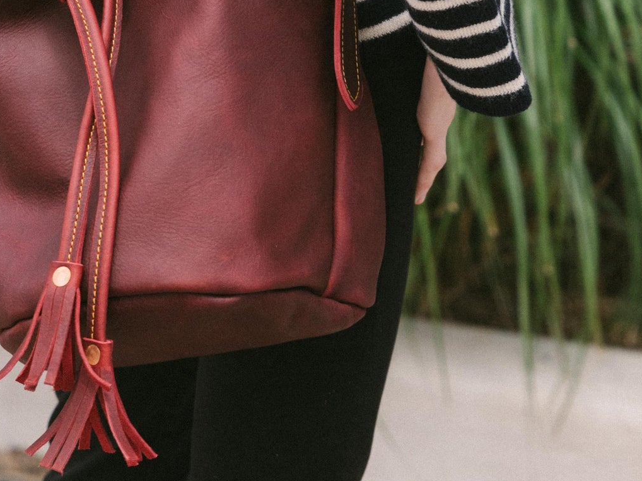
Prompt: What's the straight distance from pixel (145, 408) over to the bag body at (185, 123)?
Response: Looks like 32.7 centimeters.

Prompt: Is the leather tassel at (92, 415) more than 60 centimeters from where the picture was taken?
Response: Yes.

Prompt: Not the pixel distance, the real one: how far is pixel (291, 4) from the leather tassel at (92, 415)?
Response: Estimated: 29.1 centimeters.

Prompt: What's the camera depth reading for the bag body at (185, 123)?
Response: Roughly 109.0 centimeters.

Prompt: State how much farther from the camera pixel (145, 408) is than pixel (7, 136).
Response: Estimated 17.9 centimeters.

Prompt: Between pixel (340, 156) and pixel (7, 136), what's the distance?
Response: approx 21.9 centimeters

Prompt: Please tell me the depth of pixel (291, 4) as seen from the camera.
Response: Roughly 112.4 centimeters from the viewpoint.

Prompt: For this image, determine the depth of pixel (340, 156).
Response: Looks like 114.3 centimeters.

